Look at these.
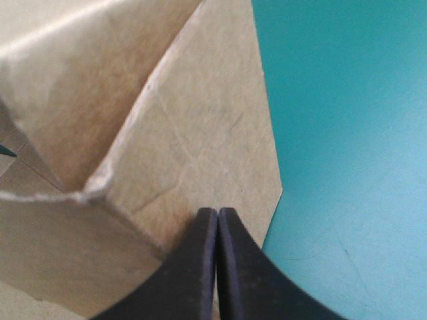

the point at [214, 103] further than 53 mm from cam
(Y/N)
Y
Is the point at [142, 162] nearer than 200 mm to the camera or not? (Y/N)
Y
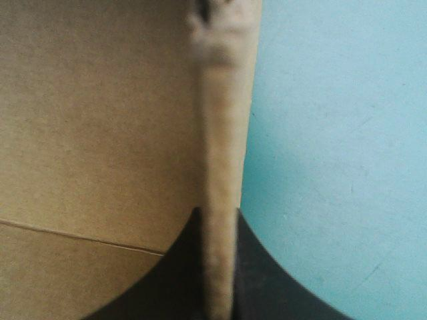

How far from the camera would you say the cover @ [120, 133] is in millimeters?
225 mm
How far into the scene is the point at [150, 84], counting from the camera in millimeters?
223 mm
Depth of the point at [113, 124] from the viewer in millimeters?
226 mm
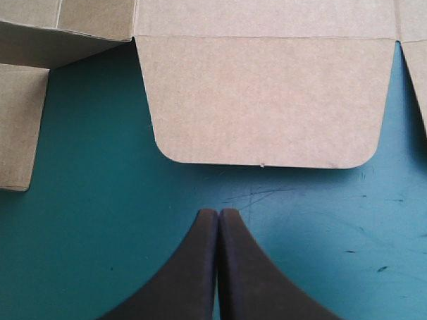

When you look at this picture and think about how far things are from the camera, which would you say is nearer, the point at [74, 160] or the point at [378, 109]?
The point at [378, 109]
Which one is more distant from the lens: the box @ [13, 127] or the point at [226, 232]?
The box @ [13, 127]
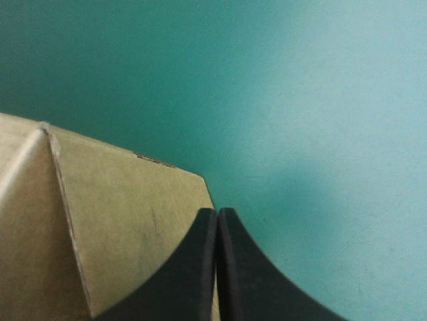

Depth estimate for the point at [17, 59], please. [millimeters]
333 mm
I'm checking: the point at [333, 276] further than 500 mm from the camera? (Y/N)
N
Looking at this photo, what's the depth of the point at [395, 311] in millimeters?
233 mm
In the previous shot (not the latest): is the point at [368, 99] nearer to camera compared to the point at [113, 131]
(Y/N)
Y
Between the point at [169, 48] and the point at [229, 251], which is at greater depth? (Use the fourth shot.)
The point at [169, 48]
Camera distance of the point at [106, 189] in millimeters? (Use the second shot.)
227 mm
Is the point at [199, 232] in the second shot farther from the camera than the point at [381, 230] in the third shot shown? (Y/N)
N
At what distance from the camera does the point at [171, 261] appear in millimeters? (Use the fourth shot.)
83 mm
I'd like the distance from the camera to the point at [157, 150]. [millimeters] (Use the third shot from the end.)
223 mm
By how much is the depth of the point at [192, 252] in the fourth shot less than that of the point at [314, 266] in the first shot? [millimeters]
135 mm
